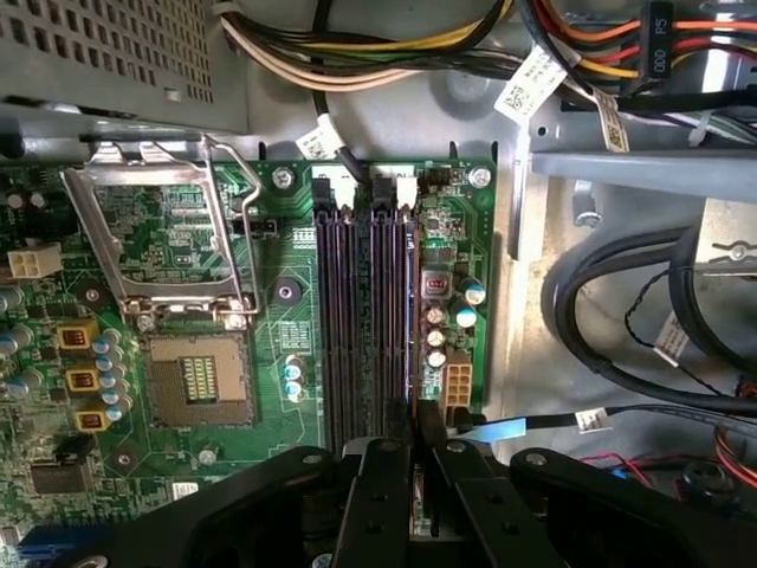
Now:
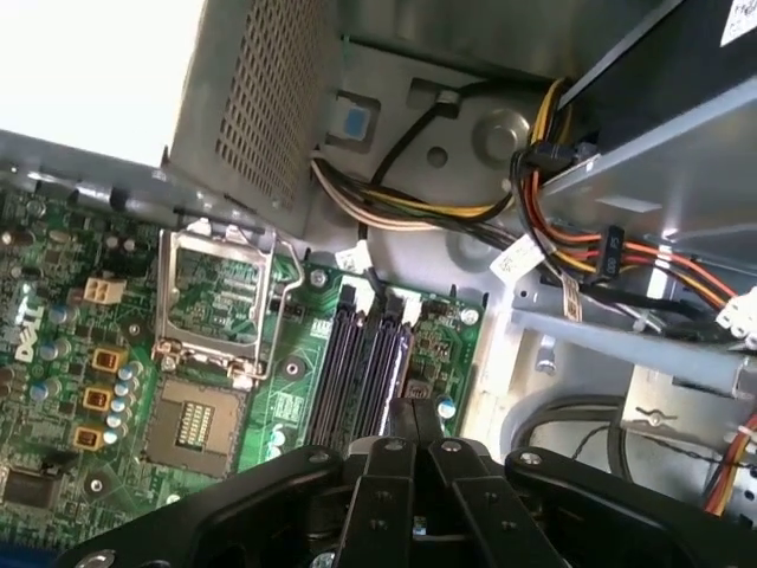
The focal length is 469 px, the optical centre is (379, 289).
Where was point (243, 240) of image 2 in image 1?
[165, 157]
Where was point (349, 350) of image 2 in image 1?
[344, 255]
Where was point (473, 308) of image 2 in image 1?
[482, 165]
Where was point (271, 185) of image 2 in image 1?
[149, 68]
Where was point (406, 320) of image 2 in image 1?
[402, 202]
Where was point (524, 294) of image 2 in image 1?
[543, 131]
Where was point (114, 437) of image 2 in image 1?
[117, 412]
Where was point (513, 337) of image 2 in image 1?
[538, 188]
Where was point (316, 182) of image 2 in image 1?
[241, 50]
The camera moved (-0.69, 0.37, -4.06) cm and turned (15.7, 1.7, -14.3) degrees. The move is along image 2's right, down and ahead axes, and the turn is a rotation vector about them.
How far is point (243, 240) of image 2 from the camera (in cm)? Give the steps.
In image 1: (165, 157)
Lens distortion: small
Corrected for the turn = (165, 157) rotated by (-15.7, -1.7, 14.3) degrees = (182, 239)
Disparity in x = 182 - 243 = -61 px
Pixels from centre = 182 - 379 = -197 px
Depth = (focal length * move right - pixels from centre * move ahead) / disparity = (469 * (-0.69) - (-197) * (-4.06)) / (-61) = (-323.61 - 799.82) / (-61) = -1123.43 / (-61) = 18.4 cm
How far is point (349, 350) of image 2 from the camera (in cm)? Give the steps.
In image 1: (344, 255)
Lens distortion: small
Corrected for the turn = (344, 255) rotated by (-15.7, -1.7, 14.3) degrees = (323, 374)
Disparity in x = 323 - 349 = -26 px
Pixels from centre = 323 - 379 = -56 px
Depth = (focal length * move right - pixels from centre * move ahead) / disparity = (469 * (-0.69) - (-56) * (-4.06)) / (-26) = (-323.61 - 227.36) / (-26) = -550.97 / (-26) = 21.2 cm
